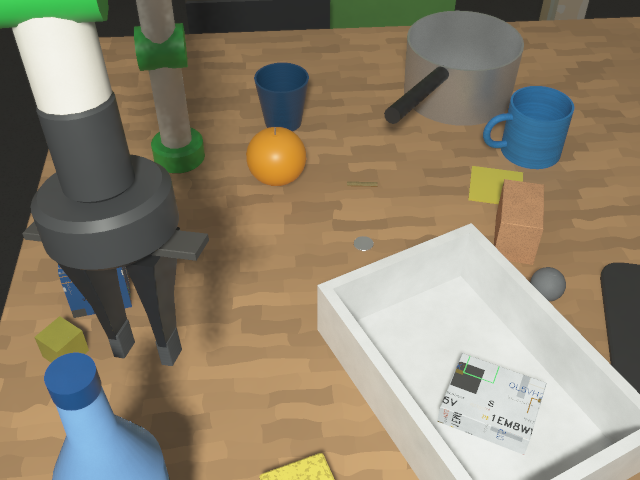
Could you check which is nearer to the camera, the point at (286, 106) or the box at (492, 403)?
Answer:
The box at (492, 403)
What is the depth value of the pot at (464, 51)? I need it in cm.
Answer:
121.7cm
From where this photo was taken, how far away is the mug at (531, 134)? I need it in cm.
Answer:
101.5cm
How distant is the mug at (531, 134) from the box at (492, 403)? I need it in cm.
Answer:
41.8cm
What's the camera depth reading for the point at (580, 435)? I need it in cm.
Answer:
75.6cm
depth of the point at (58, 216)
I need it in cm.
Answer:
43.4cm
